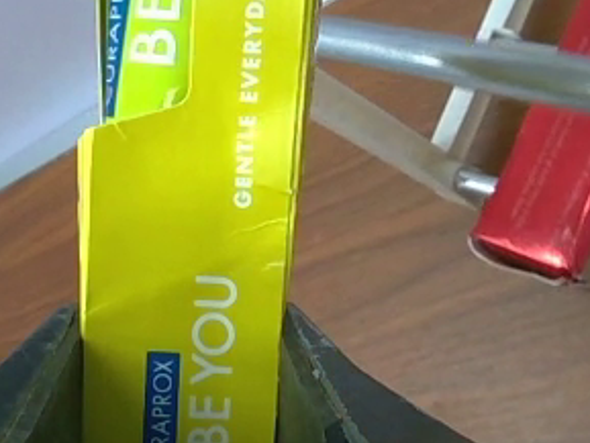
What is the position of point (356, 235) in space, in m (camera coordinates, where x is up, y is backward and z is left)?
(-0.007, -0.404, -0.029)

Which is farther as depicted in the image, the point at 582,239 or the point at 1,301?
the point at 1,301

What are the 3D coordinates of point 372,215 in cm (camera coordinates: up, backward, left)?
(0.3, -40.0, -3.7)

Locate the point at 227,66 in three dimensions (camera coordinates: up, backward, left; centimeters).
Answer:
(2.3, -12.1, 1.0)

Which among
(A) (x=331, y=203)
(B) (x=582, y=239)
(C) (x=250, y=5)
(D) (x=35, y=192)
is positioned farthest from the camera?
(D) (x=35, y=192)

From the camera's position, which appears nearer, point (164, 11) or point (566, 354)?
point (164, 11)

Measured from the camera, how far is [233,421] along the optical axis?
13.0cm

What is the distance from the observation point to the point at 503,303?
35.3cm

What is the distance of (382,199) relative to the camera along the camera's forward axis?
0.399m

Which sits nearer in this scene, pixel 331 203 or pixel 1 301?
pixel 331 203

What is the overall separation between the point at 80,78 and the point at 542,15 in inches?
12.48

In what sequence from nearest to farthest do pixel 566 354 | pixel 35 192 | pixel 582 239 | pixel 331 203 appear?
pixel 582 239 → pixel 566 354 → pixel 331 203 → pixel 35 192

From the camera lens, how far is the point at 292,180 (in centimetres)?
12.5

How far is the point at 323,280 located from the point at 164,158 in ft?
0.964

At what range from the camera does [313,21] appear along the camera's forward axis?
0.400ft

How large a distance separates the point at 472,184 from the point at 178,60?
234mm

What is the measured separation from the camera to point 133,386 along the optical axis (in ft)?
0.416

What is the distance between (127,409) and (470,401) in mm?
252

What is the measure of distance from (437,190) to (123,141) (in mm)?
244

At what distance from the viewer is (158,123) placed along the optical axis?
12.1 cm

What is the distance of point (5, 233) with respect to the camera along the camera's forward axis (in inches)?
23.63

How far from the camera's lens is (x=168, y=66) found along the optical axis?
12.7cm
